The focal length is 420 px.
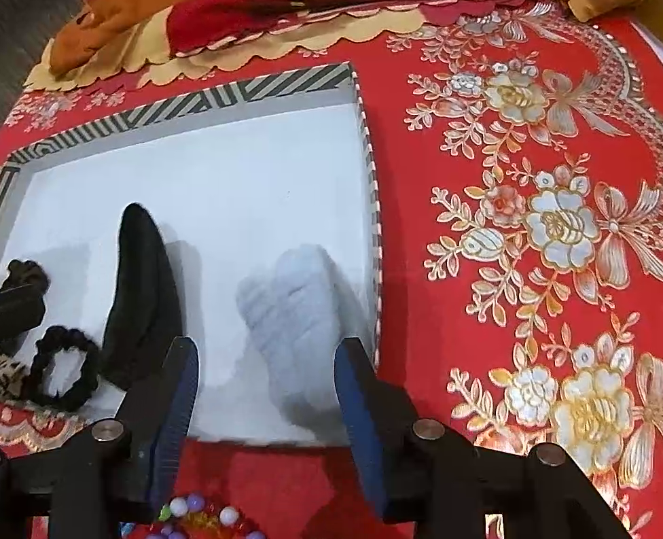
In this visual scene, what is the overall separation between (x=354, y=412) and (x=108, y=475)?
0.197ft

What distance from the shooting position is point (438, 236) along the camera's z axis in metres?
0.233

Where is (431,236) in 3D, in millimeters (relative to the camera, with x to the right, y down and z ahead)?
(57, -18, 233)

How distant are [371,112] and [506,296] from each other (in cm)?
15.7

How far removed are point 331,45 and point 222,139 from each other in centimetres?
13.1

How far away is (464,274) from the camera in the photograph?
220mm

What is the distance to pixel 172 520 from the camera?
17.9cm

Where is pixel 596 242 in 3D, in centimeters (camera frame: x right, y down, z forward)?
(15.7, -1.2, 21.0)

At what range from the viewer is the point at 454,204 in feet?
0.784

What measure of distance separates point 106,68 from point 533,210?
44.0 centimetres

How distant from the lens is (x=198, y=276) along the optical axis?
245 millimetres

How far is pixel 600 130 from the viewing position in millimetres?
240

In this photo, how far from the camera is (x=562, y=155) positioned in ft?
0.781

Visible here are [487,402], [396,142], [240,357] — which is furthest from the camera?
[396,142]

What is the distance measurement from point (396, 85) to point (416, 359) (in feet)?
0.654

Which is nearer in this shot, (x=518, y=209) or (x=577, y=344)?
(x=577, y=344)

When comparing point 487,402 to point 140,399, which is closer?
point 140,399

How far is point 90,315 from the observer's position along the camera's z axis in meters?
0.247

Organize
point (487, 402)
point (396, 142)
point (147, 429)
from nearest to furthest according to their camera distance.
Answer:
point (147, 429) → point (487, 402) → point (396, 142)

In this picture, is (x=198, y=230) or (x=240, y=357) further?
(x=198, y=230)

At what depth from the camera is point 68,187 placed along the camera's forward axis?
30.8 cm

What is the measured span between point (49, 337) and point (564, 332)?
31.3 centimetres

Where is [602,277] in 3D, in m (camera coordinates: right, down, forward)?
(0.154, 0.007, 0.201)
